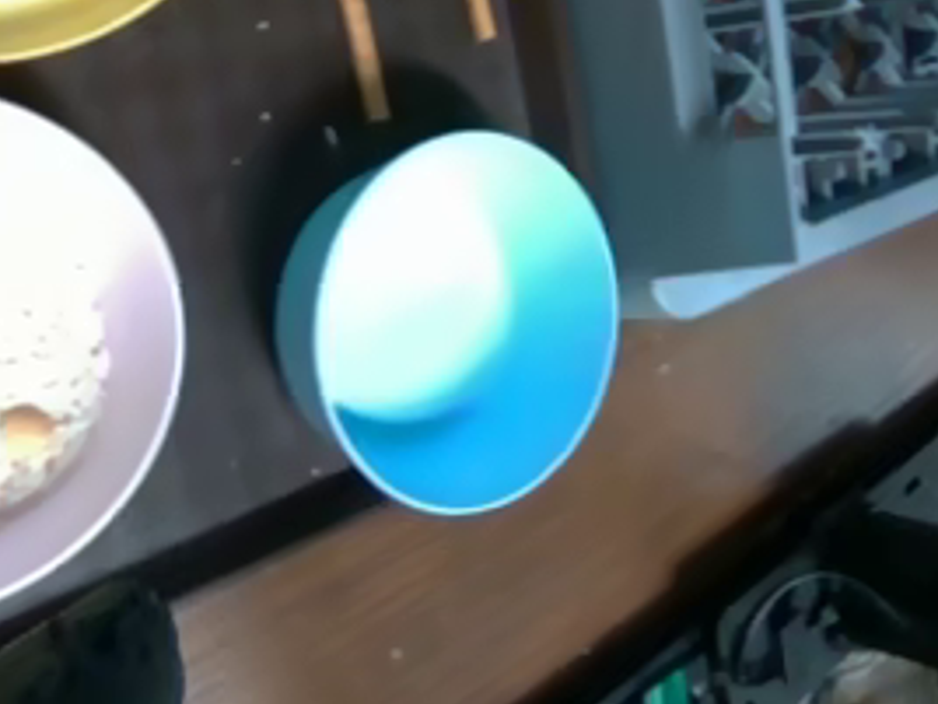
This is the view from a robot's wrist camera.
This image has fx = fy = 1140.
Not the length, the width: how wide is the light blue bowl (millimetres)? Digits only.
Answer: 114
